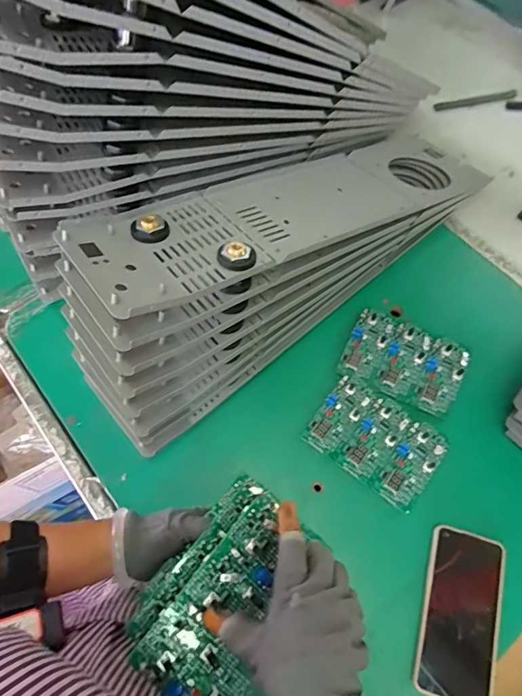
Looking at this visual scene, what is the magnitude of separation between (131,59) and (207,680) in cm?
56.8

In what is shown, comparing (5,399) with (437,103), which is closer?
(437,103)

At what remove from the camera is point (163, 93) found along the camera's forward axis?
0.491m

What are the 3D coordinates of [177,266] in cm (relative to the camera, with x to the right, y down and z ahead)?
(-8.0, -7.8, 42.2)

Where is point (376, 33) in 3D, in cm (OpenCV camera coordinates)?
(18.7, -50.9, 71.8)

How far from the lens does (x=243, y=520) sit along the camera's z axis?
37.1cm

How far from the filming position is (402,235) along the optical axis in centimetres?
58.0

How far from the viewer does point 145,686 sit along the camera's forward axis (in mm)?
325

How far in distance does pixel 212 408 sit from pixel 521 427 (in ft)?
1.197

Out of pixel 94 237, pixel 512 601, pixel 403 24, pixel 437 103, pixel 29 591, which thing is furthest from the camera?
pixel 403 24

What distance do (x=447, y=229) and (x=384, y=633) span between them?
0.530m

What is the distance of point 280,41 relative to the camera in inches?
20.66

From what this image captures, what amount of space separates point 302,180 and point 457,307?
0.282m

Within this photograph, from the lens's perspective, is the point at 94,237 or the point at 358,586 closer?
the point at 94,237

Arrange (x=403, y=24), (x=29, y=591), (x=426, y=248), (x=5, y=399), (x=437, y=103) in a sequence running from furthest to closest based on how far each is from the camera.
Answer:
(x=5, y=399) → (x=403, y=24) → (x=437, y=103) → (x=426, y=248) → (x=29, y=591)

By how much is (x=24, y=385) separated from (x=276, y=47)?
0.527 meters

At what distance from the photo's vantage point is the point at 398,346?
574 mm

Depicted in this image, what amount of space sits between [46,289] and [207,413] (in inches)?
10.73

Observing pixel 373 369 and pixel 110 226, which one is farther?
pixel 373 369

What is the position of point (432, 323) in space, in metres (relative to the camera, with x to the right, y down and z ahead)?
(0.240, -0.034, 0.617)

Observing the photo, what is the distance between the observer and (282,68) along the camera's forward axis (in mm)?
545

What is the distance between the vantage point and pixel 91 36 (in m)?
0.481

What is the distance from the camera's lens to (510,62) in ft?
2.683
